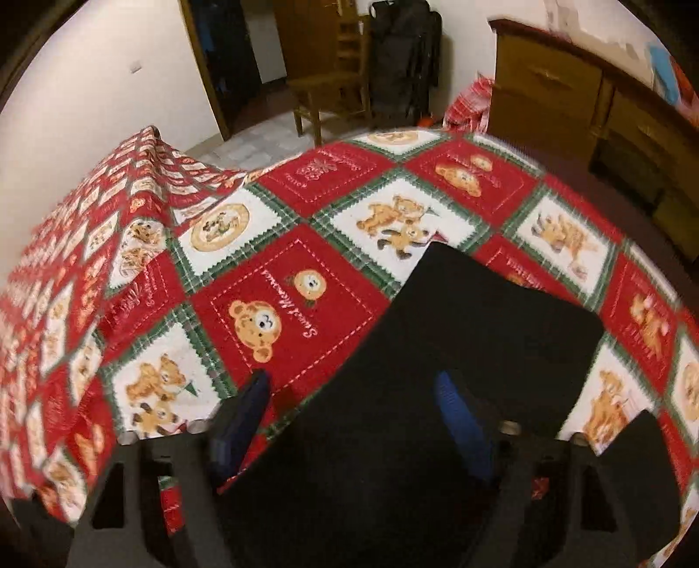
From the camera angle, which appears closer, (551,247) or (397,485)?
(397,485)

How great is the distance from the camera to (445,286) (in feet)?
0.494

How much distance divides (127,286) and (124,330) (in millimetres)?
47

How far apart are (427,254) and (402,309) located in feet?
0.144

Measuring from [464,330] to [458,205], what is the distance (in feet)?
0.342

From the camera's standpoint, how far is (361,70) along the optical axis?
1176mm

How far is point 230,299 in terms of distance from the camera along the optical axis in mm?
159

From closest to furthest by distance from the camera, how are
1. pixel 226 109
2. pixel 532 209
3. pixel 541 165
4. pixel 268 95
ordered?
pixel 532 209
pixel 541 165
pixel 226 109
pixel 268 95

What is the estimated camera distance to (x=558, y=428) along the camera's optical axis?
0.319ft

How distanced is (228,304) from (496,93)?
2.911ft

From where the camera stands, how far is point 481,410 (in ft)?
0.270

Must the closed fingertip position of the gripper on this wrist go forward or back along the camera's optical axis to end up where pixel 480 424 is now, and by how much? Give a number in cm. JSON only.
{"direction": "back", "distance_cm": 5.4}

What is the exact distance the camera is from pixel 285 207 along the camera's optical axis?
19.8 centimetres

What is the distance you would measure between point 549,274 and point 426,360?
10.9cm

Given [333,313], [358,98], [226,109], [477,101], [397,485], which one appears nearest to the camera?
[397,485]

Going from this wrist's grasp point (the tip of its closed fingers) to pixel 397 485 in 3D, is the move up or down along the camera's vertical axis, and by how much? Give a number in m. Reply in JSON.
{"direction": "down", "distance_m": 0.055}

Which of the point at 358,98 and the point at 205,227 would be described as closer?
the point at 205,227

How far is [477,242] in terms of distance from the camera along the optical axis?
0.166m

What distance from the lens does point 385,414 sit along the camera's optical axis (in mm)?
130

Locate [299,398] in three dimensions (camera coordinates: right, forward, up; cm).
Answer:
(-2.6, 12.6, -4.8)

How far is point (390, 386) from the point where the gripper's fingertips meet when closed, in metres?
0.021

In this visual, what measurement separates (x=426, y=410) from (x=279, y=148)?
1894 millimetres

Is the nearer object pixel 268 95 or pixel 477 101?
pixel 477 101

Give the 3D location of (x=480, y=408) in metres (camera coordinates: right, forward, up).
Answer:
(0.047, 0.084, -0.039)

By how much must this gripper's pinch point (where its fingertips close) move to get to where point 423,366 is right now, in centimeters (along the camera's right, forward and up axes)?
(3.5, 0.1, 0.3)

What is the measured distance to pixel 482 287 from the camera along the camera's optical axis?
148 mm

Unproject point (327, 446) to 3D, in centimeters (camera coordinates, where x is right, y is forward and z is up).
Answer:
(-1.2, 12.2, -7.3)
